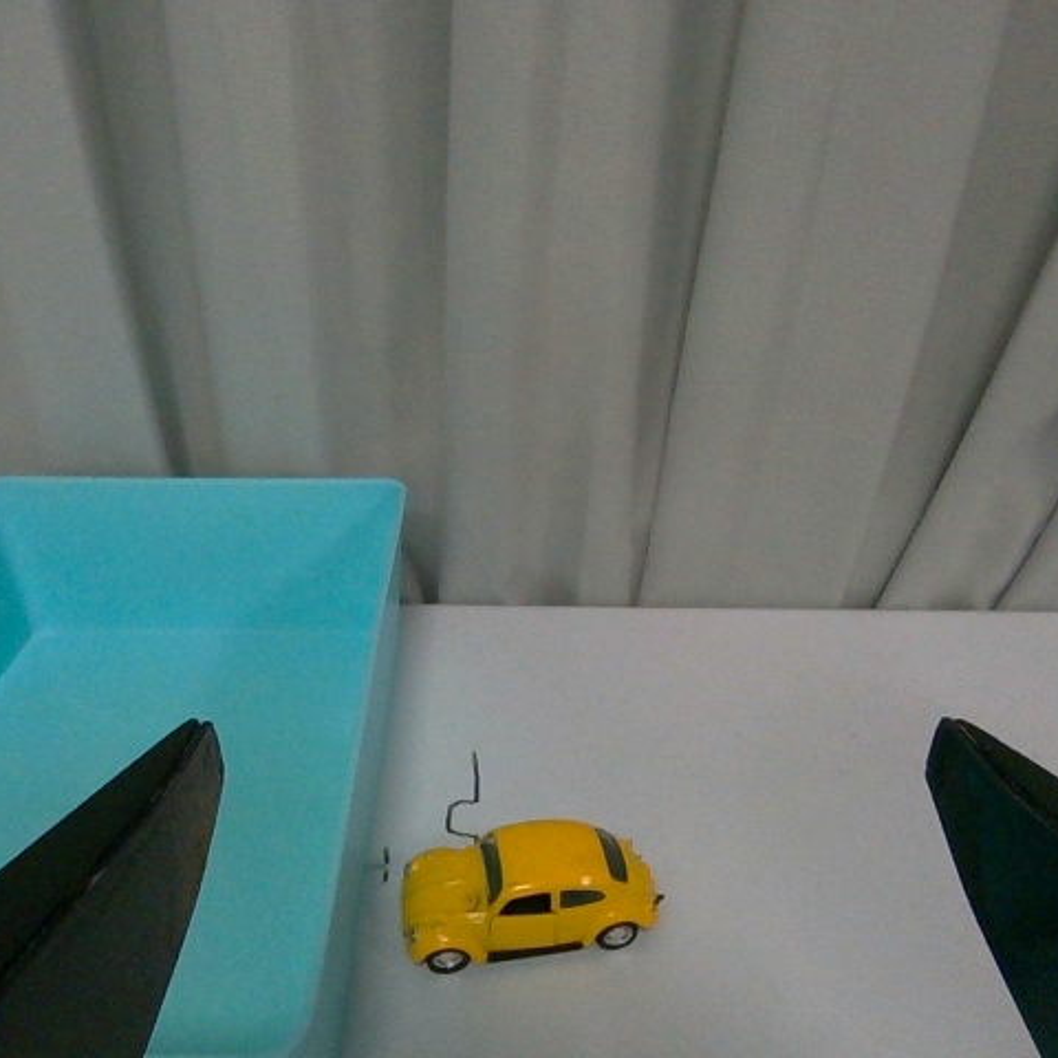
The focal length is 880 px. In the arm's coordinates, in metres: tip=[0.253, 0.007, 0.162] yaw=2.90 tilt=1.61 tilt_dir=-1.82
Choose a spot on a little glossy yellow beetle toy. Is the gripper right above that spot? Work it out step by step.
Little glossy yellow beetle toy: pixel (527, 893)
Going straight down, the gripper lands: below the picture
Gap right in the picture ≈ 0.014 m
Gap up in the picture ≈ 0.157 m
Picture right, in the arm's axes = (cos(yaw), sin(yaw)) = (cos(2.90), sin(2.90)) = (-0.971, 0.239)
Picture up, in the arm's axes = (-sin(yaw), cos(yaw)) = (-0.239, -0.971)
Move = gap right * picture right + gap up * picture up = 0.014 * (-0.971, 0.239) + 0.157 * (-0.239, -0.971) = (-0.051, -0.149) m
Goal = tip + move = (0.253, 0.007) + (-0.051, -0.149) = (0.202, -0.142) m
Length of the move = sqrt((-0.051)^2 + (-0.149)^2) = 0.157 m
Lined up (within 0.02 m)? 0.157 >= 0.02, so no
